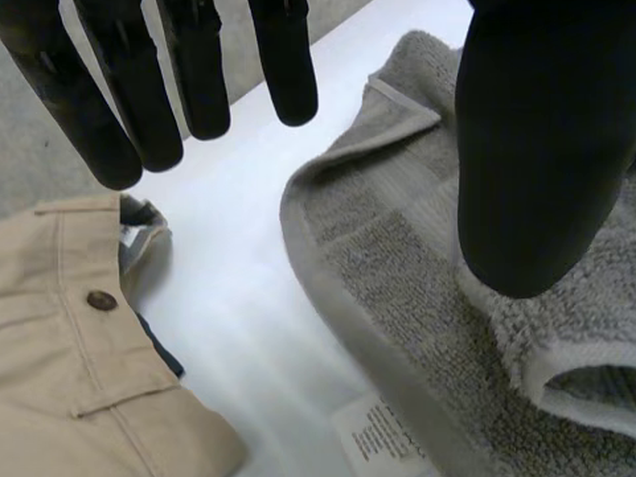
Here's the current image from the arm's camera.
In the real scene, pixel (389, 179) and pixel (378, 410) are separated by 166 mm, point to point.
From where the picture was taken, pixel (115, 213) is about 355 mm away.
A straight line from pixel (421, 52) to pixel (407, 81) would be 24 mm long.
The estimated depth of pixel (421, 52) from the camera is 416 mm.
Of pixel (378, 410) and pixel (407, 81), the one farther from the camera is pixel (407, 81).
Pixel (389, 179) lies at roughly 352 mm from the camera.
